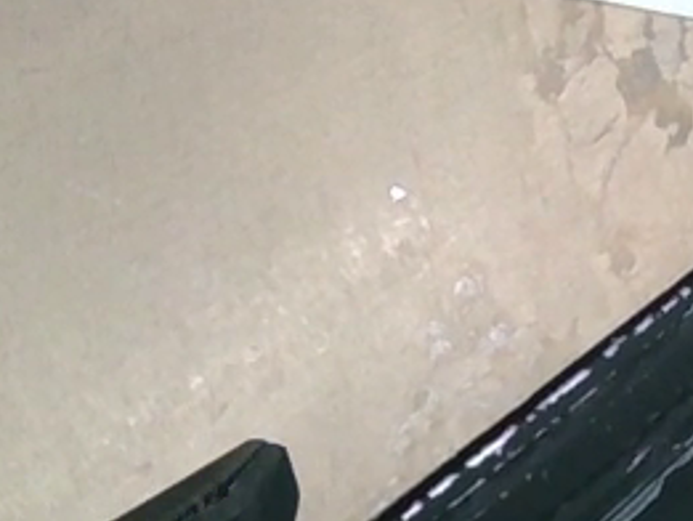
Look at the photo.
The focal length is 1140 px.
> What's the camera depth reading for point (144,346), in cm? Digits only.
37.7
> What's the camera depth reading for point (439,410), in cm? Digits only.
42.6
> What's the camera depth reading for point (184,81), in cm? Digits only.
37.8
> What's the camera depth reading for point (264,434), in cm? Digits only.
39.6
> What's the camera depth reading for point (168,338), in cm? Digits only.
38.0
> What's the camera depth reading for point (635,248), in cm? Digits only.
46.4
